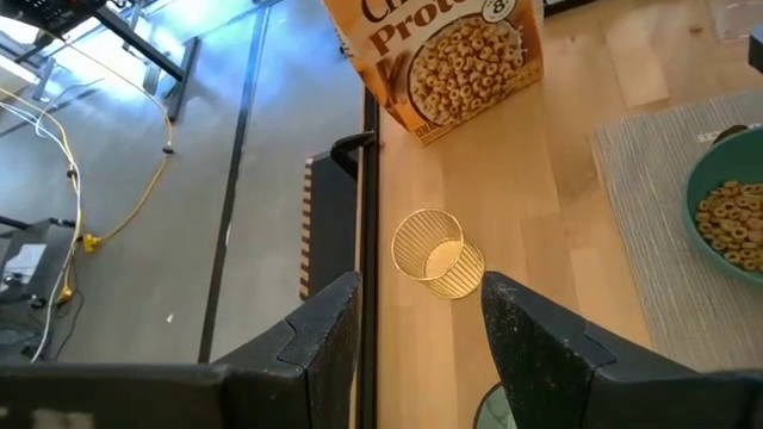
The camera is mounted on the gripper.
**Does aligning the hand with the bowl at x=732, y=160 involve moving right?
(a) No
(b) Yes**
b

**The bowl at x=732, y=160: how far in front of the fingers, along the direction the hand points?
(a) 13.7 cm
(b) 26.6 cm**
b

